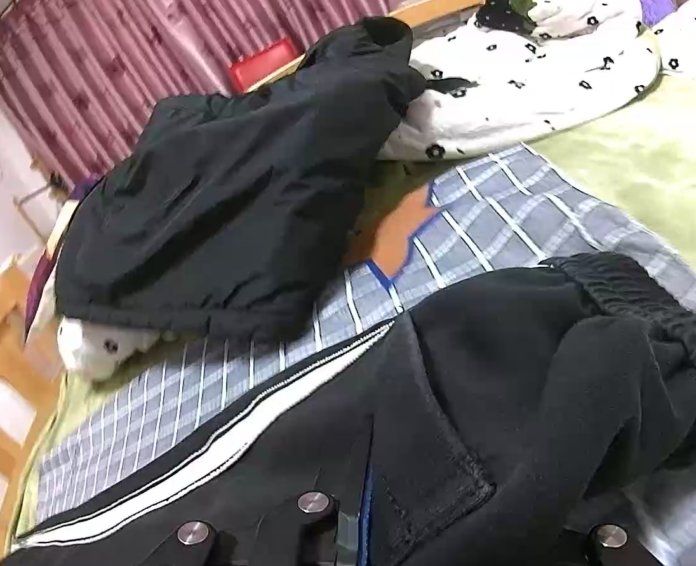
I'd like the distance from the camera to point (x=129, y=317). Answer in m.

Roughly 0.445 m

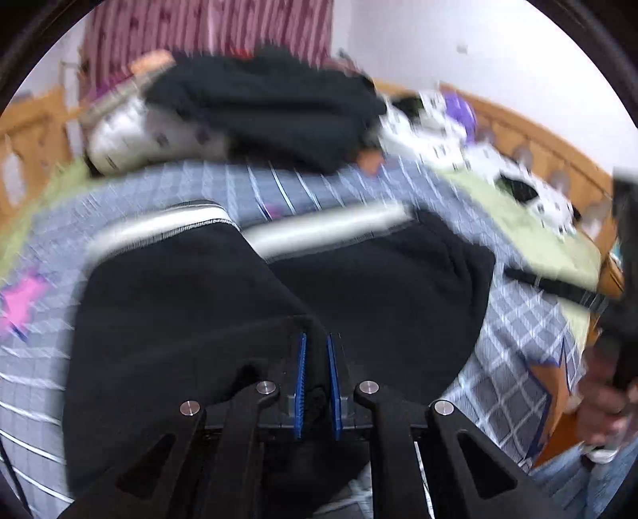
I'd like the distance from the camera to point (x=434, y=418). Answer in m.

Roughly 0.061 m

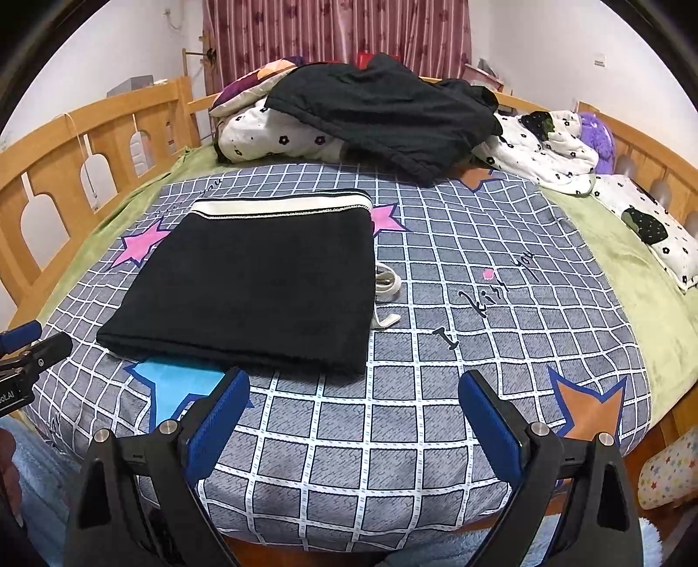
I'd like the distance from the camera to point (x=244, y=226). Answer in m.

Roughly 0.335 m

